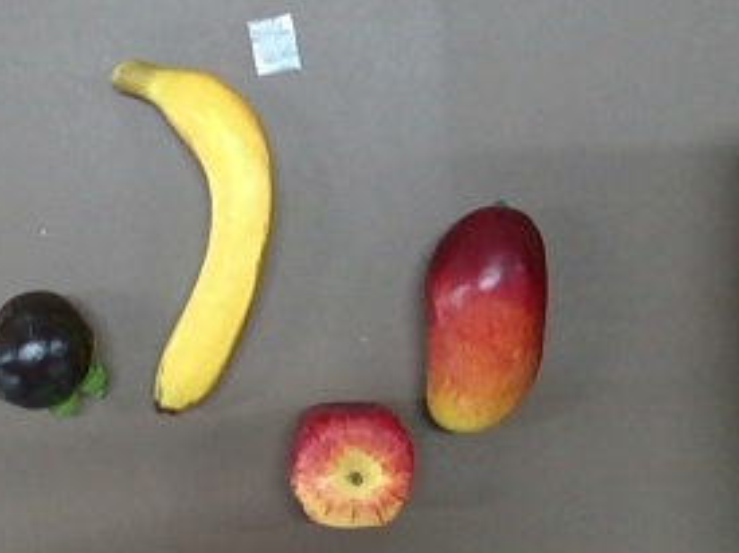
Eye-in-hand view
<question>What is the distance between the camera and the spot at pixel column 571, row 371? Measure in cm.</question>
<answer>60.2 cm.</answer>
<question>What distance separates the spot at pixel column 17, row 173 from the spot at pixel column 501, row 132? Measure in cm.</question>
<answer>26.7 cm.</answer>
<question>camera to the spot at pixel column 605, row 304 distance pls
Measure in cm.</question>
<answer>60.2 cm.</answer>
